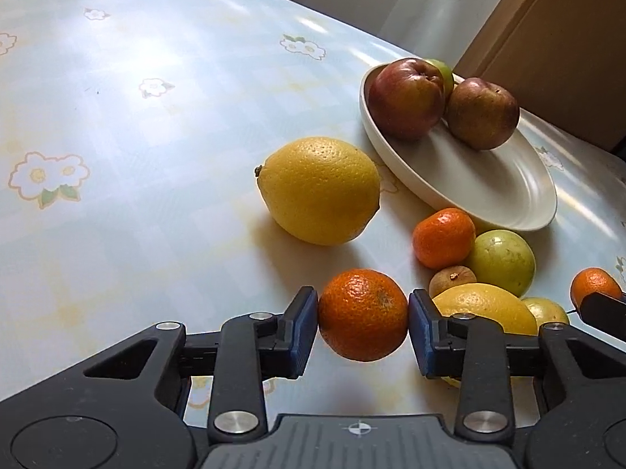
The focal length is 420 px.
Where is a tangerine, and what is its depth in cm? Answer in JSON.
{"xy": [363, 315], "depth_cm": 13.7}
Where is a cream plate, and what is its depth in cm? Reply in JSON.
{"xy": [498, 188], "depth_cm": 35.7}
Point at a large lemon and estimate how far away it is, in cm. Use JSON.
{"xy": [320, 190], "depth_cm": 19.9}
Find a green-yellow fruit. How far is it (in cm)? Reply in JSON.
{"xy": [501, 261], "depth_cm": 24.2}
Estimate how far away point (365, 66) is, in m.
0.407
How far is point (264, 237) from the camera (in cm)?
22.1
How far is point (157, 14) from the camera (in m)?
0.315
